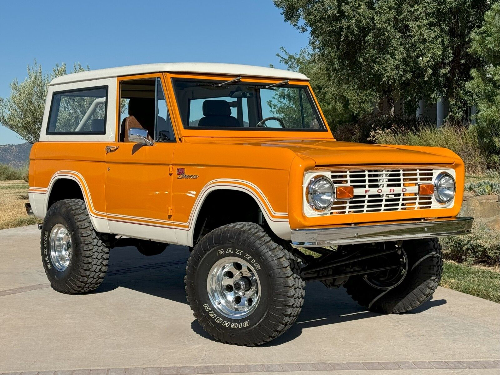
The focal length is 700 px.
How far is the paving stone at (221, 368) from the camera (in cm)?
482.8
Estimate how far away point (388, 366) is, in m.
4.926
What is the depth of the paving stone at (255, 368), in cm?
486.7
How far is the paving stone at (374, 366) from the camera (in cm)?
491.4
